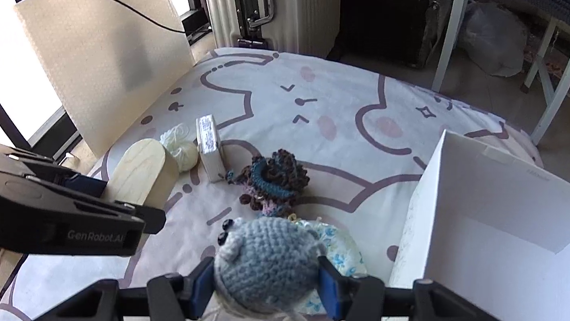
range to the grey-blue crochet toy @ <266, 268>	0.114 m
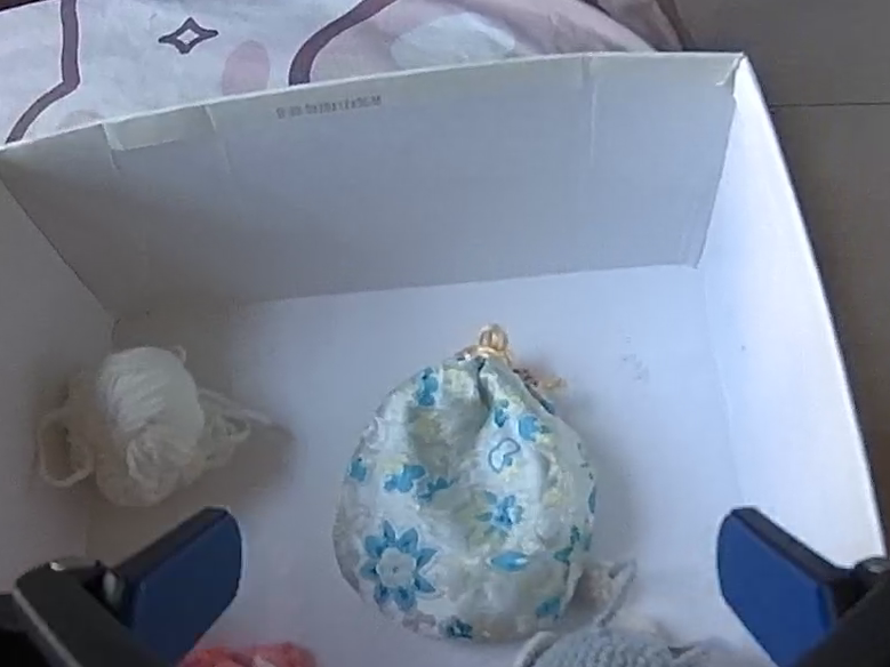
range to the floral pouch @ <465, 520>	0.271 m
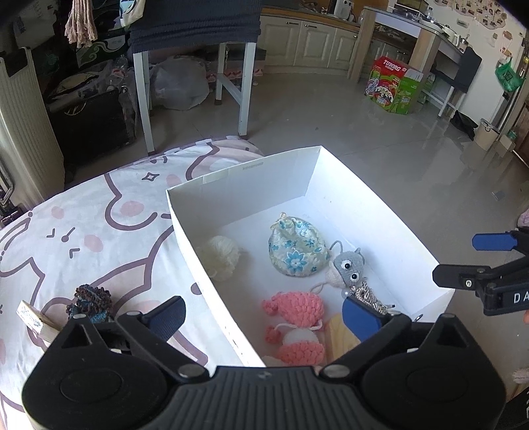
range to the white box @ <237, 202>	0.379 m
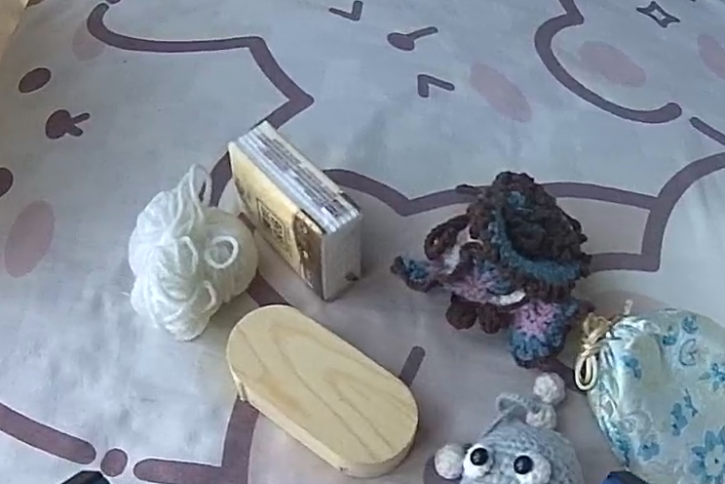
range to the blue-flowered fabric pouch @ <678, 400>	0.305 m
